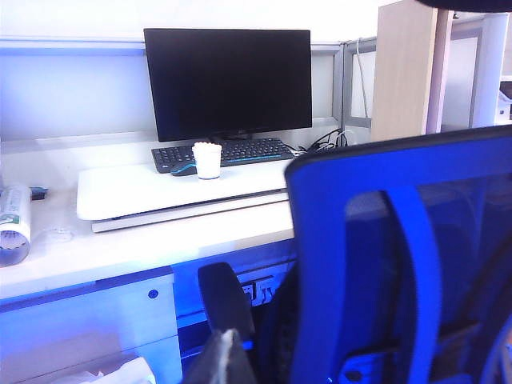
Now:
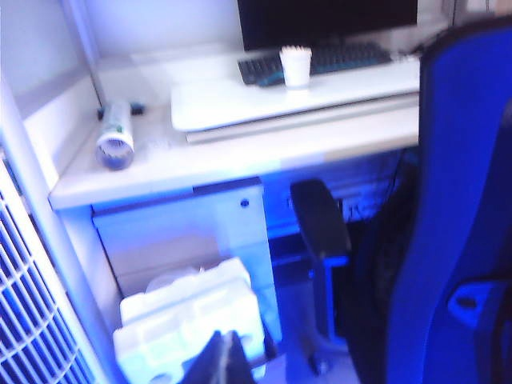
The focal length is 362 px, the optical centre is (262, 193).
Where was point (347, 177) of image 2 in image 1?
[260, 259]
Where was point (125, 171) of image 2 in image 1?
[17, 266]
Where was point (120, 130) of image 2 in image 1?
[16, 221]
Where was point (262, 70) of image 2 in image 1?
[176, 159]
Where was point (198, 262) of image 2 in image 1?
[96, 365]
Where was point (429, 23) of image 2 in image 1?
[322, 125]
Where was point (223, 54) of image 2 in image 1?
[137, 142]
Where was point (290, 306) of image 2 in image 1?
out of view
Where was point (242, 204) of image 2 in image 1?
[151, 295]
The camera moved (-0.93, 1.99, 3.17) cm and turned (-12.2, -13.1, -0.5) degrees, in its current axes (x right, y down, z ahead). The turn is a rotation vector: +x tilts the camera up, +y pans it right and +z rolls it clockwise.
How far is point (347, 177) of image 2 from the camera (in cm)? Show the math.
In image 1: (260, 259)
Lens distortion: small
With the camera's turn undone = (260, 259) rotated by (12.2, 13.1, 0.5) degrees = (344, 182)
Shift in y = 182 - 177 = 5 px, too small to triangulate
Depth ≈ 156.0 cm
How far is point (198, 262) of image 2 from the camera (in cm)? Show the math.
In image 1: (96, 365)
Lens distortion: small
With the camera's turn undone = (96, 365) rotated by (12.2, 13.1, 0.5) degrees = (195, 269)
Shift in y = 269 - 262 = 7 px, too small to triangulate
Depth ≈ 95.2 cm
